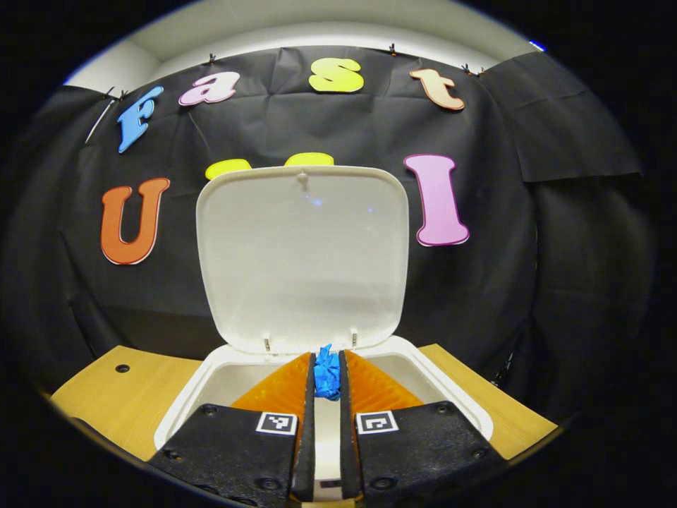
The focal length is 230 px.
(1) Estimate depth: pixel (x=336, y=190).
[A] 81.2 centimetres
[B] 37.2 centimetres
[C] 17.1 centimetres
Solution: C
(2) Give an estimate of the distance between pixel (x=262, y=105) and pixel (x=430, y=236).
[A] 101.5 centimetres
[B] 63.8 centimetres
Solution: B
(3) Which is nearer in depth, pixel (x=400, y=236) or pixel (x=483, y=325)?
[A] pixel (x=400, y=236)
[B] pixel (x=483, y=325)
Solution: A
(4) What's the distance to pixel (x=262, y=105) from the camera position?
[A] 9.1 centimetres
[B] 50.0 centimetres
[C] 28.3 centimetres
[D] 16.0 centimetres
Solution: B
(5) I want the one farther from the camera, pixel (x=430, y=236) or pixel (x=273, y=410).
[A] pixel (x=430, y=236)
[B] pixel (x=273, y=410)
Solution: A
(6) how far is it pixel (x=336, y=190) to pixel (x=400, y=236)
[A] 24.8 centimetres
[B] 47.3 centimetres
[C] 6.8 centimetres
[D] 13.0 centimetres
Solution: C
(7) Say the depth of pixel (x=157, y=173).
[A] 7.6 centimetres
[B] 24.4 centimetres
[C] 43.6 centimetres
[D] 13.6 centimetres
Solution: C
